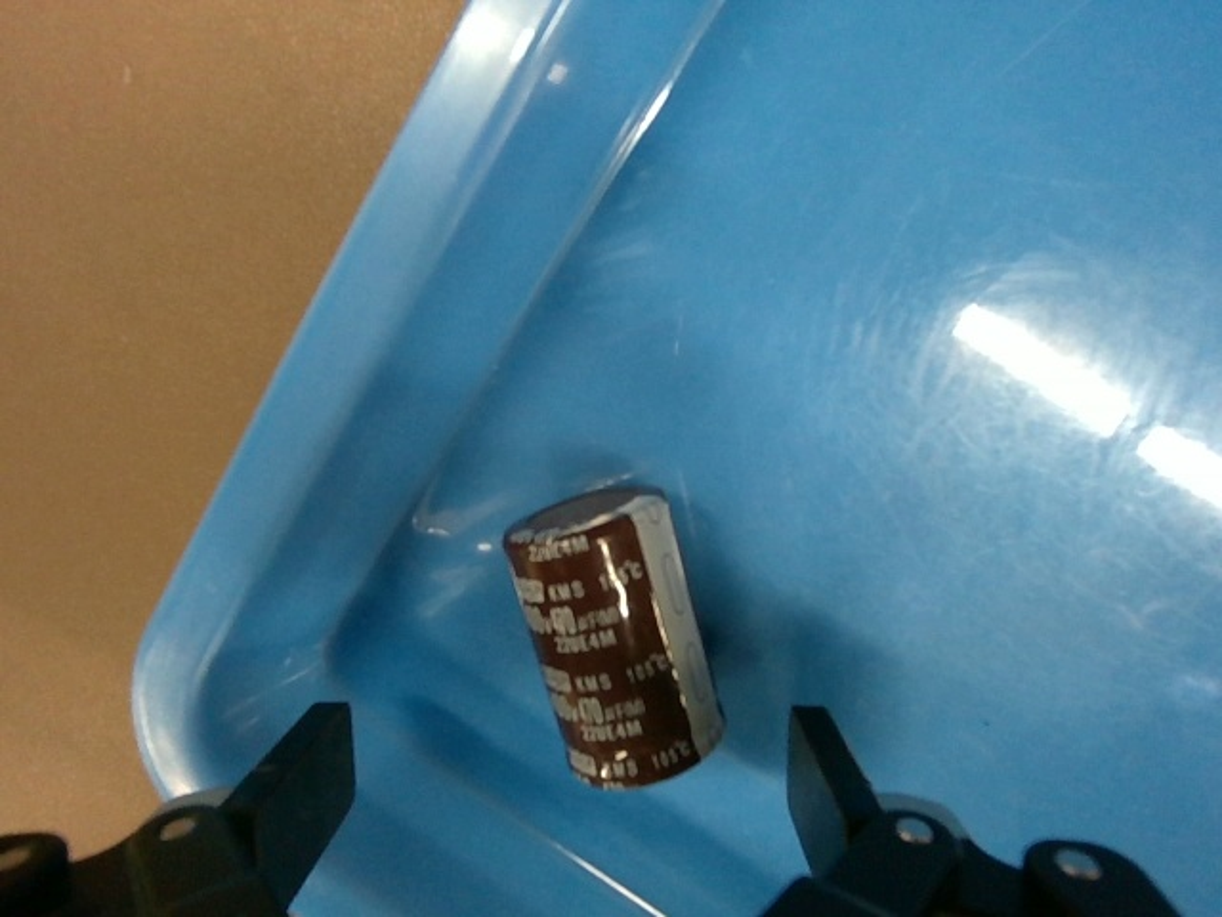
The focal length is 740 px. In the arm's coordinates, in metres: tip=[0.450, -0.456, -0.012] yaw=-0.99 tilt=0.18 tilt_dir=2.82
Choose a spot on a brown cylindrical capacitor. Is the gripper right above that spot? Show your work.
Brown cylindrical capacitor: pixel (596, 564)
Going straight down, the gripper lands at: (570, 746)
Offset right in the picture ≈ 0.014 m
Offset up in the picture ≈ 0.056 m
Picture right, in the arm's axes = (cos(yaw), sin(yaw)) = (cos(-0.99), sin(-0.99)) = (0.549, -0.836)
Picture up, in the arm's axes = (-sin(yaw), cos(yaw)) = (0.836, 0.549)
Move = offset right × picture right + offset up × picture up = 0.014 × (0.549, -0.836) + 0.056 × (0.836, 0.549) = (0.055, 0.019) m
Goal = tip + move = (0.450, -0.456) + (0.055, 0.019) = (0.505, -0.437) m
Distance to move = √(0.055² + 0.019²) = 0.058 m
Lined up (within 0.02 m)? 0.058 ≥ 0.02, so no
